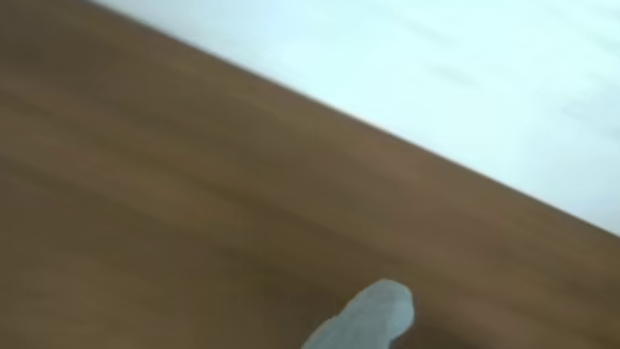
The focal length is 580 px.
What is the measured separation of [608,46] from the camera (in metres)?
0.349

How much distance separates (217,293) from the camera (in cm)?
41.1

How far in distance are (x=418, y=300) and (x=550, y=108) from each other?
6.94 inches

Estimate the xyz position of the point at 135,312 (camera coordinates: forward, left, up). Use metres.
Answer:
(0.395, 0.113, -0.091)

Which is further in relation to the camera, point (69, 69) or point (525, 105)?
point (69, 69)

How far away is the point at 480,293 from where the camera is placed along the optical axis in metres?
0.451

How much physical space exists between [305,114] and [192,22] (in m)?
0.115

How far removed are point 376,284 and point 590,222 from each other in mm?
229

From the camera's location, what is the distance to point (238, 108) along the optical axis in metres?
0.481

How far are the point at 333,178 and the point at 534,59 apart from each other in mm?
181

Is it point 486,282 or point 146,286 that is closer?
point 146,286

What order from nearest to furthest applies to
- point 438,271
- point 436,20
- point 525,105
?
point 436,20
point 525,105
point 438,271

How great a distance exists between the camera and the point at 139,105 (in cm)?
46.4

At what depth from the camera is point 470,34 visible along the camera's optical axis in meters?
0.382

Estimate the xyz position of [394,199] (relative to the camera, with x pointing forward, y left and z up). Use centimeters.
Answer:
(47.4, -7.1, -2.1)

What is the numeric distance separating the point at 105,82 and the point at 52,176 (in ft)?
0.282

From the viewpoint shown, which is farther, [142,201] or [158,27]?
[158,27]

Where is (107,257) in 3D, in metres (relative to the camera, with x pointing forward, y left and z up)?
(0.407, 0.135, -0.056)

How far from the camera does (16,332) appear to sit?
377 mm

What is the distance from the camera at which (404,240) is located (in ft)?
1.505

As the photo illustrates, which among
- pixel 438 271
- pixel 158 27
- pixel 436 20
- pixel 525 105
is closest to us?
pixel 436 20

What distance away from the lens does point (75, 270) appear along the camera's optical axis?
40.0 cm

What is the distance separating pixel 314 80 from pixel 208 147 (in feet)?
0.332
